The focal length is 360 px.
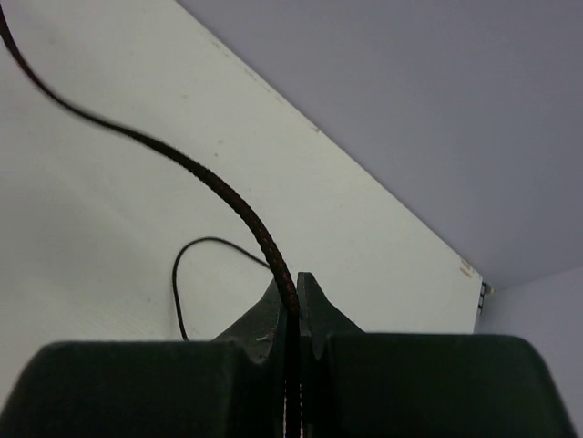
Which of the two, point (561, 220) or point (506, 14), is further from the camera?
point (561, 220)

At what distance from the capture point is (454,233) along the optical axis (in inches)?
27.34

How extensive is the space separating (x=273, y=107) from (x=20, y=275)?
0.458 meters

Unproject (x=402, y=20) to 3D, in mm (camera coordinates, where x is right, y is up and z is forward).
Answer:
(149, 282, 499)

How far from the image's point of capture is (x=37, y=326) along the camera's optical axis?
1.131 feet

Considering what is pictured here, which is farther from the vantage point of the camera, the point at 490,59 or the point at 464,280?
the point at 464,280

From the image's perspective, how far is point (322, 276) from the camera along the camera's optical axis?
0.539 m

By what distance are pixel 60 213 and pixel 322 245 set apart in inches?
13.85

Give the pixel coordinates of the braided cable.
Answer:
(209, 182)

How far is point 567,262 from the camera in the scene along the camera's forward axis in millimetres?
617

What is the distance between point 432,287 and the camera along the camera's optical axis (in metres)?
0.643

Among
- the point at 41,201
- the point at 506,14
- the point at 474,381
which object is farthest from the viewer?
the point at 506,14

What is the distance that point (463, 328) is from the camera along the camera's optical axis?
0.637 metres

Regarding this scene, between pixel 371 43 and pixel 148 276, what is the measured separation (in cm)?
45.5

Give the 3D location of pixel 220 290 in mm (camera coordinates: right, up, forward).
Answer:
(-95, -87, 452)

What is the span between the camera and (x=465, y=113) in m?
0.541

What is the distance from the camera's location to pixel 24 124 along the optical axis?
419 millimetres

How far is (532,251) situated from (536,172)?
169 mm
